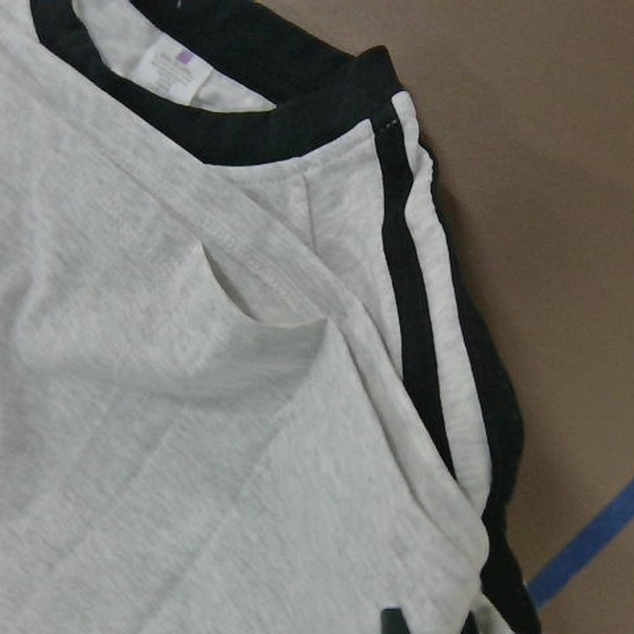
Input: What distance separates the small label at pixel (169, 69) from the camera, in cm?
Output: Depth: 24.2 cm.
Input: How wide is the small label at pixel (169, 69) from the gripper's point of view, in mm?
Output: I'd put it at 26 mm.
